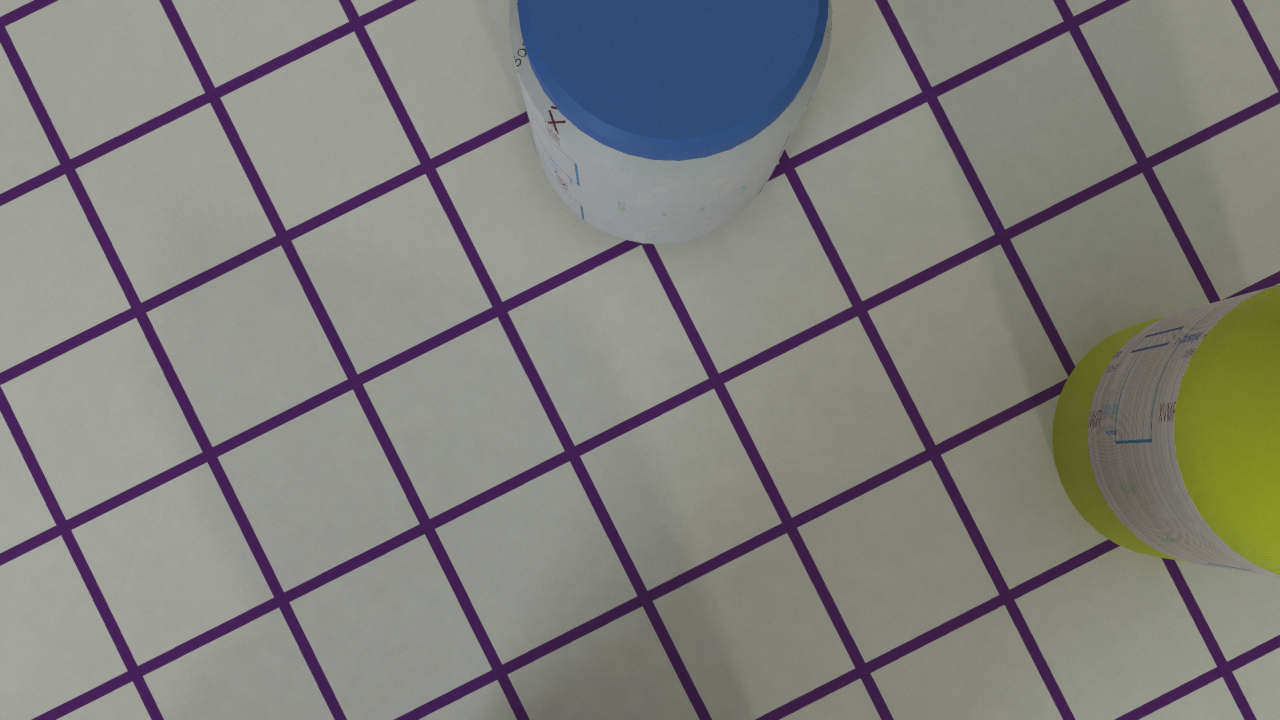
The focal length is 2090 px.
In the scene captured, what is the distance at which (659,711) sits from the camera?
0.52 metres

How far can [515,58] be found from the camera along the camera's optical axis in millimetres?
404

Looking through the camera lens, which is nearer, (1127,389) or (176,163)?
(1127,389)

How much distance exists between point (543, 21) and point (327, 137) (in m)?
0.16

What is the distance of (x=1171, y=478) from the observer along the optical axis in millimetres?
418

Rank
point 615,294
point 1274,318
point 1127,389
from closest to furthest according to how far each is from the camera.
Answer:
point 1274,318, point 1127,389, point 615,294

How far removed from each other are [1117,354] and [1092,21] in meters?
0.10

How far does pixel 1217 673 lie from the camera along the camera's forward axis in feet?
1.72

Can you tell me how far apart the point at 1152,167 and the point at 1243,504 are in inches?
6.53

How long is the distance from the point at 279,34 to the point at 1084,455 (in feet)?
0.74

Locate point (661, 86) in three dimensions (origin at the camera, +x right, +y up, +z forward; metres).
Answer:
(0.004, 0.050, 0.384)

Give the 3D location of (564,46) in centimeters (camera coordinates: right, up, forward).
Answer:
(-1.4, 5.8, 38.4)

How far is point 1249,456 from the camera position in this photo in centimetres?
37.7

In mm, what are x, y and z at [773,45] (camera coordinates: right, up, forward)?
(25, 58, 385)

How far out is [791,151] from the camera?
1.734 feet

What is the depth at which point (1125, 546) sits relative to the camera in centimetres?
51.9

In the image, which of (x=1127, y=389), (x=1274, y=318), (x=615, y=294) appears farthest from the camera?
(x=615, y=294)

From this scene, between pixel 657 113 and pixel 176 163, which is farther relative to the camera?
pixel 176 163

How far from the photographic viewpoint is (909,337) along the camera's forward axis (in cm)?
52.7

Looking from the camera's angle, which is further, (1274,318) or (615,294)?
(615,294)

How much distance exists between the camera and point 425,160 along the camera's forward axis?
52.7 centimetres

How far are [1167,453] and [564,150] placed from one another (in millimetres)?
135
